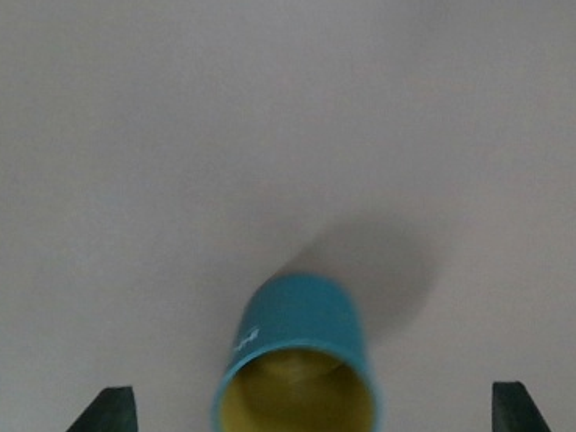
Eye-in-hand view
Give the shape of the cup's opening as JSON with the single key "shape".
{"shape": "round"}
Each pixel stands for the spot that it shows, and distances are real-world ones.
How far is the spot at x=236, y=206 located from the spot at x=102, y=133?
around 8.9 cm
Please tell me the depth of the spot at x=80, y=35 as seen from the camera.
around 35.0 cm
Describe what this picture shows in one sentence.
A blue cup with a yellowish inside lies on its side on a plain grey surface, with two dark gripper fingertips at the bottom edge of the view.
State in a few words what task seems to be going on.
Possibly picking up a cup
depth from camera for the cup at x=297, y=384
around 38.6 cm
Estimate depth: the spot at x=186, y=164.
around 36.8 cm
